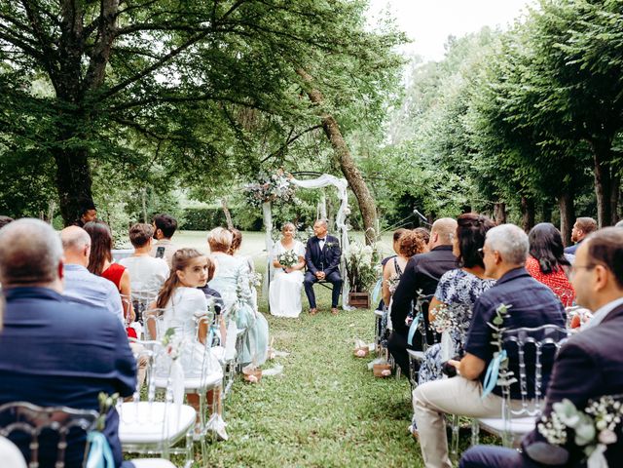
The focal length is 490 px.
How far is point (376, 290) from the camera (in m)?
7.064
